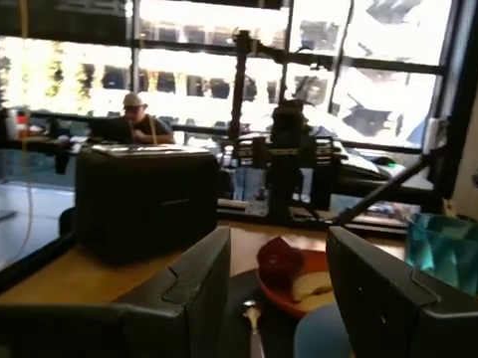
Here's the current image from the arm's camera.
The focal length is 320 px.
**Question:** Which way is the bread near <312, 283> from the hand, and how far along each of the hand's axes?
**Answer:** Right: 8.1 centimetres, then down: 23.9 centimetres, then forward: 28.8 centimetres

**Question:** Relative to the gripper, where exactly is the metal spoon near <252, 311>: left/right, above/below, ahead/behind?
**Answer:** Left: 0.5 centimetres, then down: 24.8 centimetres, then forward: 24.2 centimetres

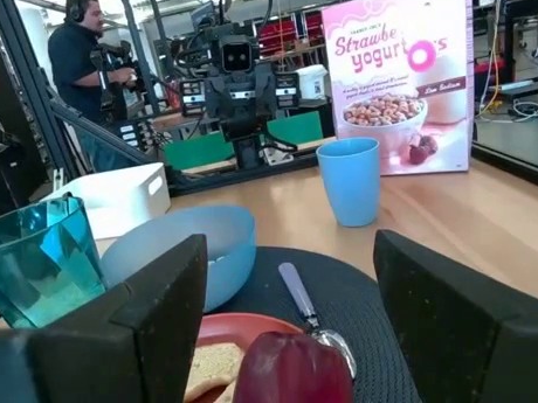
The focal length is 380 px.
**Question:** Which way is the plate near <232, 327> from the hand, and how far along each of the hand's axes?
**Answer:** Left: 2.4 centimetres, then down: 17.0 centimetres, then forward: 17.2 centimetres

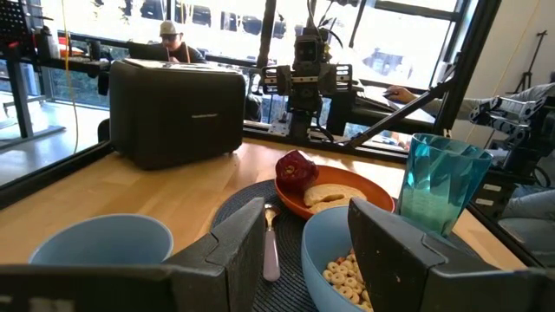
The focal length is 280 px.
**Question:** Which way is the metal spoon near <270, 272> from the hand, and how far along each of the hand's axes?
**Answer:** Left: 2.1 centimetres, then down: 16.5 centimetres, then forward: 14.8 centimetres

